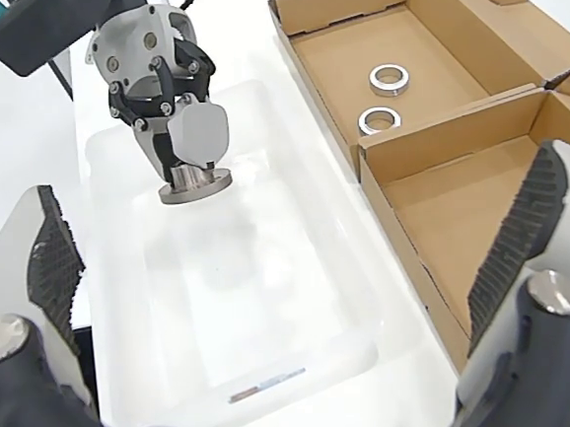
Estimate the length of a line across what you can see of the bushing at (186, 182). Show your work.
True span ≈ 5.5 cm
Edge pixels: (158, 190), (229, 172)
Apparent span = √((229 - 158)² + (190 - 172)²) = 73 px
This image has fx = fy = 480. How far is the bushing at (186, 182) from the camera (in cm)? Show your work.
Distance = focal length × true span / apparent span = 480 × 5.5 / 73 = 36.2 cm
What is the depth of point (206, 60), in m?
0.343
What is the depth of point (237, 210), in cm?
52.0
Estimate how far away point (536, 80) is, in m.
0.515
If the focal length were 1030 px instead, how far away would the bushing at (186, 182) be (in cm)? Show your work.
Distance = focal length × true span / apparent span = 1030 × 5.5 / 73 = 77.6 cm
